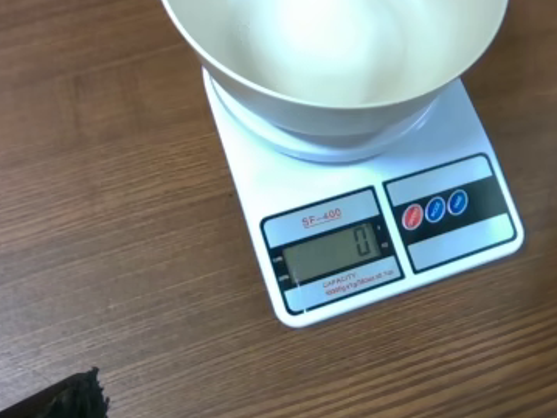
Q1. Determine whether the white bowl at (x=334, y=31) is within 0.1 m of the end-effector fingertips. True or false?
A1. False

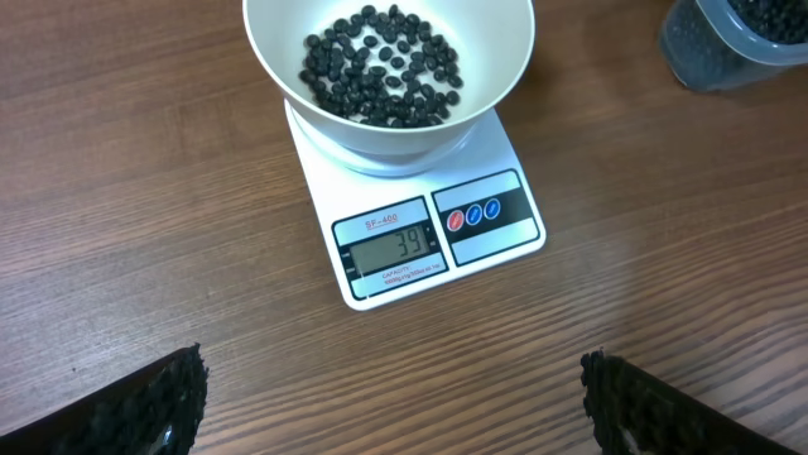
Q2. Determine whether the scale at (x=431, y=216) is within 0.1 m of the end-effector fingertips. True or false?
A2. False

